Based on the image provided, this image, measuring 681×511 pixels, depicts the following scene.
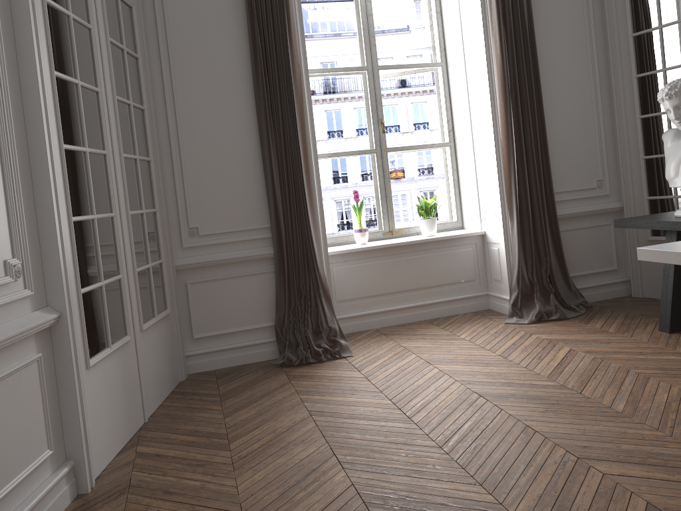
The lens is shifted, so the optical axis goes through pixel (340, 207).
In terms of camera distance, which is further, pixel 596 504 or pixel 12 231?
pixel 12 231

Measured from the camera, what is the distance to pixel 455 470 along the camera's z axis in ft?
7.78

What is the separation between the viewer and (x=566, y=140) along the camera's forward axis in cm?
496

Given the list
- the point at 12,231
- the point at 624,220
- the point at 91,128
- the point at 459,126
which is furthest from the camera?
the point at 459,126

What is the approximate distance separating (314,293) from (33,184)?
220cm

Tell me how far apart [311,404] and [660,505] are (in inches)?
70.8

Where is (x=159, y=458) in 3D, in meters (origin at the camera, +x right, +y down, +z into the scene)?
(-0.86, 1.19, 2.78)

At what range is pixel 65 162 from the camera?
8.69ft

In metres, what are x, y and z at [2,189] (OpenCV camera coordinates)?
(-1.30, -0.07, 2.26)

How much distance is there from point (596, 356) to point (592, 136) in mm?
2173

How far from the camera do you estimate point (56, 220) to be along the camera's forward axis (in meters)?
2.48

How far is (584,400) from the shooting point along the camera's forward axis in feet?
9.62

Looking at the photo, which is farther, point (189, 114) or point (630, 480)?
point (189, 114)

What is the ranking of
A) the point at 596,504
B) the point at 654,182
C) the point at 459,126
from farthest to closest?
the point at 459,126 > the point at 654,182 > the point at 596,504

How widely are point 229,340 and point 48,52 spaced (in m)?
2.36

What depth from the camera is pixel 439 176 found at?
8.29 m

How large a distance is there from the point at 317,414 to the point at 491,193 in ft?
8.43

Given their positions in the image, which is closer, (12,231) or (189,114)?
(12,231)

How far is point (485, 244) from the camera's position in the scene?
5.12 meters

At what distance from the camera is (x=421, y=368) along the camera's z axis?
3.71m

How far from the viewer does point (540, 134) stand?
188 inches

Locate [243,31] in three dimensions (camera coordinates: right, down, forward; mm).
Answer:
(-702, -1278, 4266)

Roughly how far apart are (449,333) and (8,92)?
3357 millimetres
